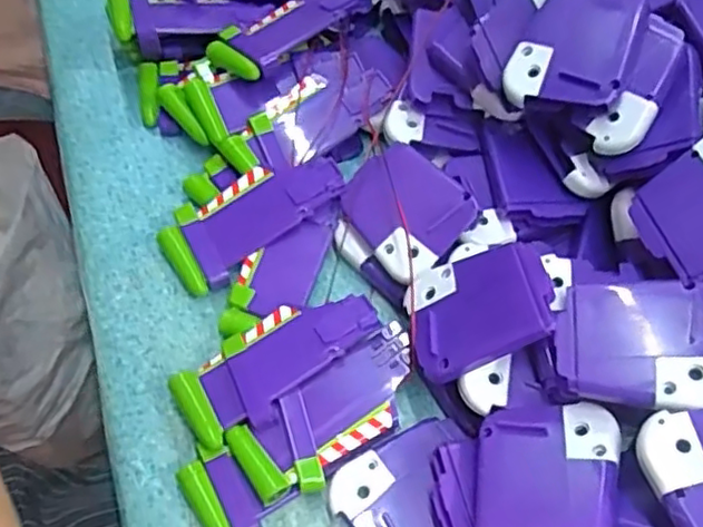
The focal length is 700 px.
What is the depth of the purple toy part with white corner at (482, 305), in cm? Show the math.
Endpoints: (413, 342), (552, 283)
True size ≈ 6.3 cm
Size in pixels = √((552 - 413)² + (342 - 283)²) = 151 px
Distance from the camera = focal length · true size / size in pixels = 700 · 6.3 / 151 = 29.2 cm
